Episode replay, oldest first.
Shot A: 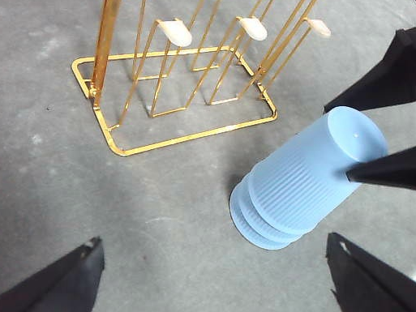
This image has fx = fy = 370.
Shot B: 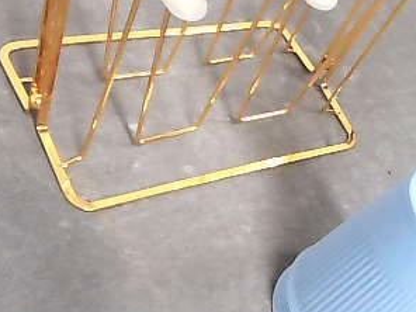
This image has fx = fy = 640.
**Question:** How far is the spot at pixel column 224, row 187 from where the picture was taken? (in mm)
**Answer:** 421

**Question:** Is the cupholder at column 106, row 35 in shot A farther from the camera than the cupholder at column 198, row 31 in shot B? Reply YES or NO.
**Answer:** NO

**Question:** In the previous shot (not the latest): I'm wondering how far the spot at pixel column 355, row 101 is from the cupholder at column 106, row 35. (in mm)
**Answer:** 217

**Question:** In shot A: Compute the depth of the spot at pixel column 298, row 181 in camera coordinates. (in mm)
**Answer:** 298

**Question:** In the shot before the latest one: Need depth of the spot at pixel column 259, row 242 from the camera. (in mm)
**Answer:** 365

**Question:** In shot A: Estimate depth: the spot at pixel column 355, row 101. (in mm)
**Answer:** 303

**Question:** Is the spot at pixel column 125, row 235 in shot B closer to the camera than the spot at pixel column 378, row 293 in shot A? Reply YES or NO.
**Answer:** NO

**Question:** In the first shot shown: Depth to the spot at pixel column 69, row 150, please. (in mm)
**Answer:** 356

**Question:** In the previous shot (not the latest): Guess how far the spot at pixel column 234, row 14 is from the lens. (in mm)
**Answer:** 582

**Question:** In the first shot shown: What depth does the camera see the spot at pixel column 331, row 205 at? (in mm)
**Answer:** 302

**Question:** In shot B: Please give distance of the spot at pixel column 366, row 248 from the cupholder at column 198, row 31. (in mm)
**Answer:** 255

